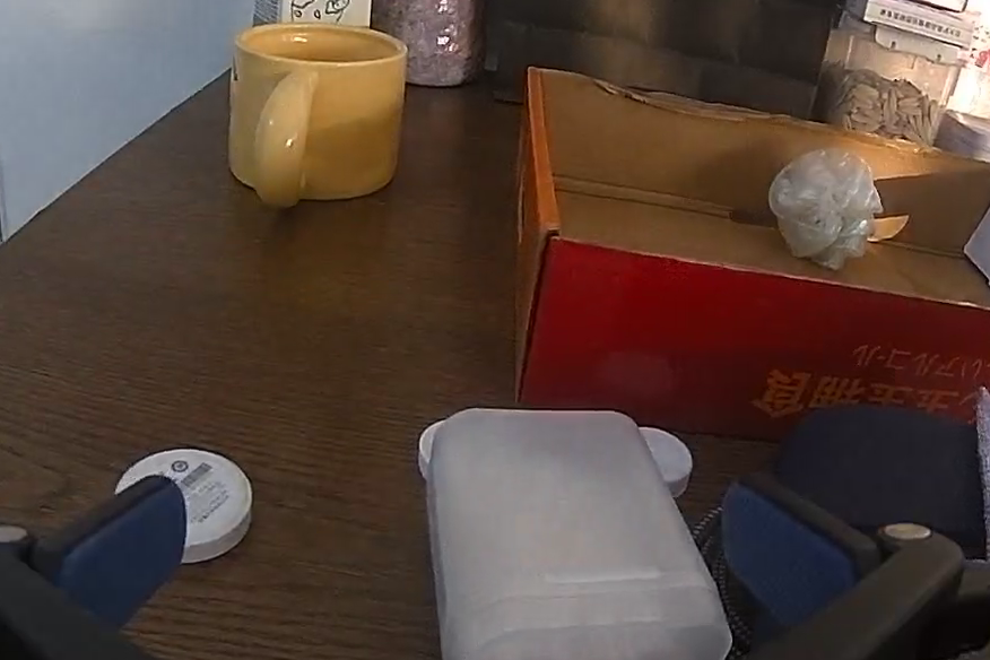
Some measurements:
Moving the yellow mug the greatest distance sideways to touch a side border, which border, right or left, would it touch?
=> Right
If the robot grabbed at the view's centre and missed the yellow mug, which way should the next attempt move, left or right?
=> Left
